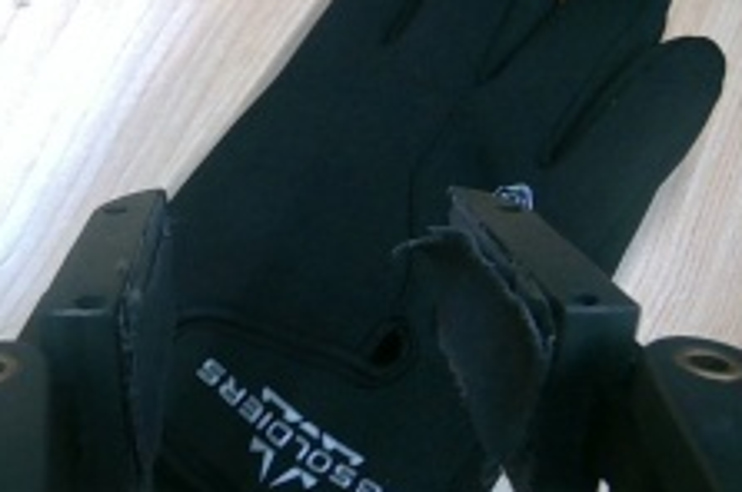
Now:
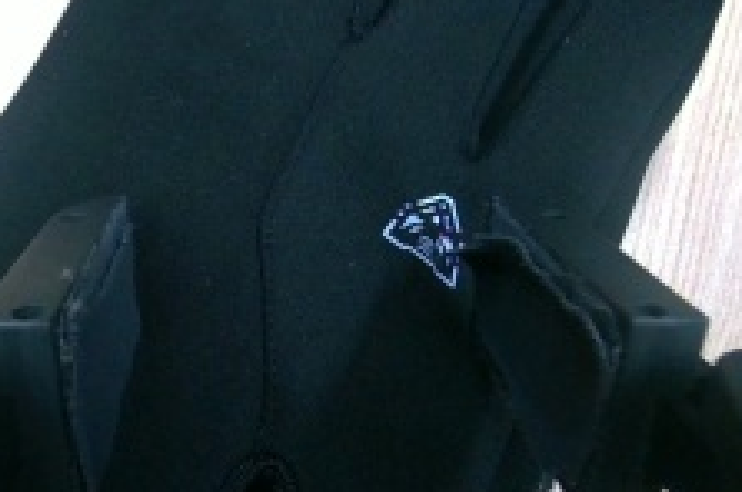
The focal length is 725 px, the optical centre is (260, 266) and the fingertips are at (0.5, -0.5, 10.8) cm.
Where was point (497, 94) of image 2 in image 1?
[566, 129]
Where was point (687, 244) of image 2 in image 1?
[689, 260]
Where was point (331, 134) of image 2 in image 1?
[459, 138]
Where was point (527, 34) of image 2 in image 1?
[589, 96]
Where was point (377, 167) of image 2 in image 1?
[485, 162]
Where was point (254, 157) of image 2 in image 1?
[411, 145]
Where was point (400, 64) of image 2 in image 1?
[502, 105]
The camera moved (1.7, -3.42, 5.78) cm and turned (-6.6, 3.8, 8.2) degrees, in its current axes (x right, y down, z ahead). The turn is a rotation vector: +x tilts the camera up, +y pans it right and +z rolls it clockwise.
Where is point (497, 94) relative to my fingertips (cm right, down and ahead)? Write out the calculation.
In image 1: (566, 129)
Lens distortion: small
Without the rotation = (566, 129) rotated by (6.6, -3.8, -8.2) degrees = (491, 5)
Disparity in y = 5 - 94 = -89 px
Pixels from centre = 5 - 266 = -261 px
Depth = (focal length × move down - pixels from centre × move ahead) / disparity = (725 × (-3.42) - (-261) × 5.78) / (-89) = (-2479.5 - (-1508.58)) / (-89) = -970.92 / (-89) = 10.9 cm
Right of the camera = (x - centre x) × depth / focal length = (497 - 260) × 10.9 / 725 = 3.6 cm
Down from the camera = (y - centre y) × depth / focal length = (94 - 266) × 10.9 / 725 = -2.6 cm
Offset = (right, down, depth) - fingertips = (3.6, -2.6, 10.9) - (0.5, -0.5, 10.8) = (3.1, -2.1, 0.1) cm
Between the fingers? no
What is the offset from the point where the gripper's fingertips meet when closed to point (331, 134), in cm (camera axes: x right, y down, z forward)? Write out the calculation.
In image 1: (459, 138)
Lens distortion: small
Without the rotation = (459, 138) rotated by (6.6, -3.8, -8.2) degrees = (387, 28)
Disparity in y = 28 - 134 = -106 px
Pixels from centre = 28 - 266 = -238 px
Depth = (focal length × move down - pixels from centre × move ahead) / disparity = (725 × (-3.42) - (-238) × 5.78) / (-106) = (-2479.5 - (-1375.64)) / (-106) = -1103.86 / (-106) = 10.4 cm
Right of the camera = (x - centre x) × depth / focal length = (331 - 260) × 10.4 / 725 = 1.0 cm
Down from the camera = (y - centre y) × depth / focal length = (134 - 266) × 10.4 / 725 = -1.9 cm
Offset = (right, down, depth) - fingertips = (1.0, -1.9, 10.4) - (0.5, -0.5, 10.8) = (0.5, -1.4, -0.4) cm
Between the fingers? maybe
